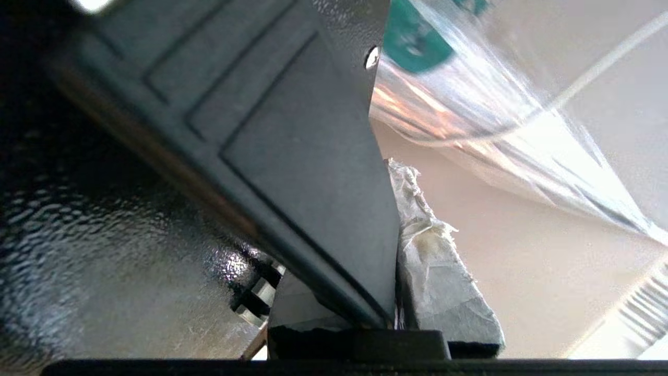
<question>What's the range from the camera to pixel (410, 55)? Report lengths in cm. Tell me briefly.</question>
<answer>34.6 centimeters from the camera.</answer>
